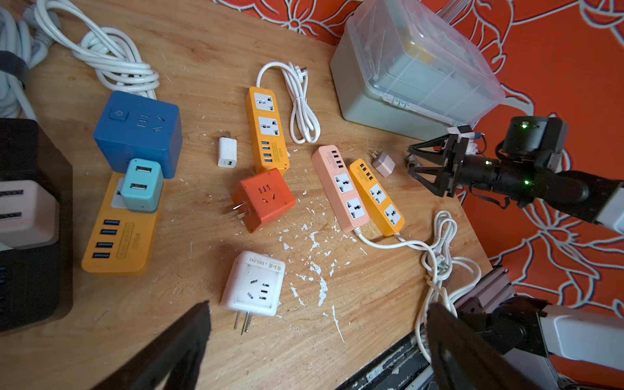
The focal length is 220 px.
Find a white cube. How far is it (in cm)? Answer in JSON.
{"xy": [254, 285], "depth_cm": 24.2}
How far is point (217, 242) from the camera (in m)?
0.29
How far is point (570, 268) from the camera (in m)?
0.53
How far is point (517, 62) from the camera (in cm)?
57.2
